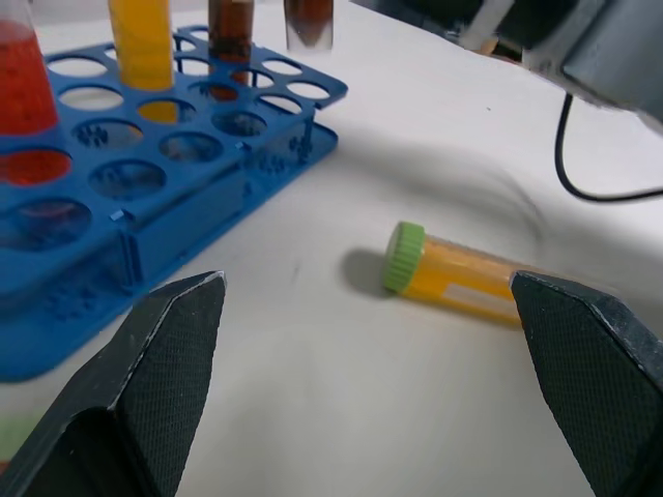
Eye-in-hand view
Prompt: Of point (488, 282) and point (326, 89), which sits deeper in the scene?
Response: point (326, 89)

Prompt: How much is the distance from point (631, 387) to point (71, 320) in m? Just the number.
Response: 0.175

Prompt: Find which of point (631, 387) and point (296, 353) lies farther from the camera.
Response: point (296, 353)

